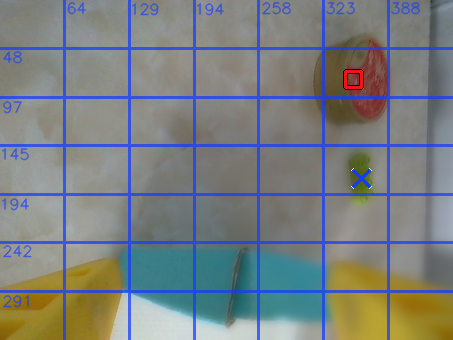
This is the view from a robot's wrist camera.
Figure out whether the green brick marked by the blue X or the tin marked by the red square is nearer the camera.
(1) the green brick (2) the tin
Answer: 2
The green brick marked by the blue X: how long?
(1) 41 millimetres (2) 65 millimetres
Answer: 2
